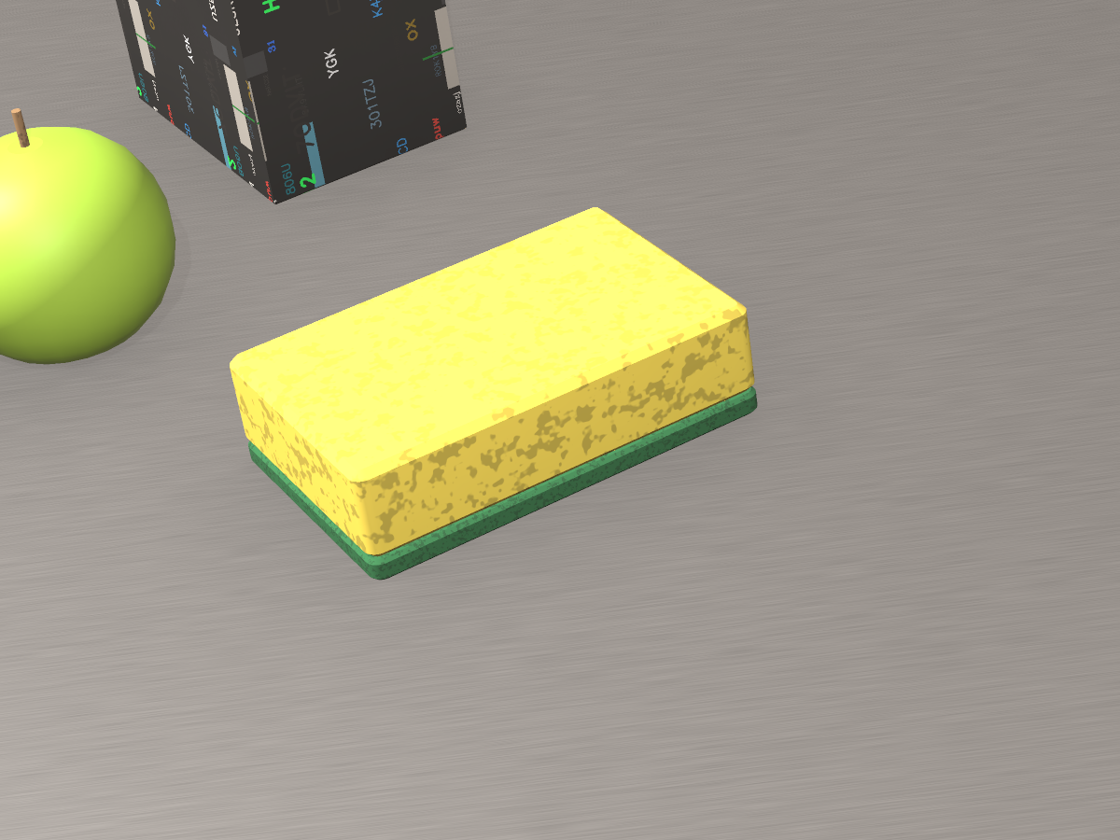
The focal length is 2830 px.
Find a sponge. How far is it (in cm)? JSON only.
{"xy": [493, 389], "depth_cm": 65.9}
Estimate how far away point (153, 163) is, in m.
0.85
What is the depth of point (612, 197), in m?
0.79
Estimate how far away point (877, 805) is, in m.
0.57
